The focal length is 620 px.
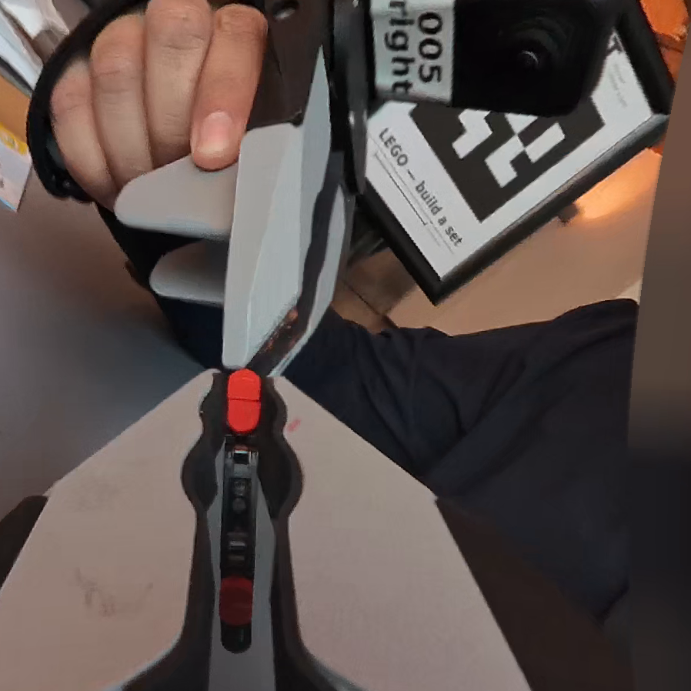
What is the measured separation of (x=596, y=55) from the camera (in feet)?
0.76

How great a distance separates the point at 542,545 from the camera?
0.32 meters

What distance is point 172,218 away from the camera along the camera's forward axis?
172mm

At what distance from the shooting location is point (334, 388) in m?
0.42

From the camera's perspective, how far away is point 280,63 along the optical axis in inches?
6.93

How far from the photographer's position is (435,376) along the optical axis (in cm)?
43.6
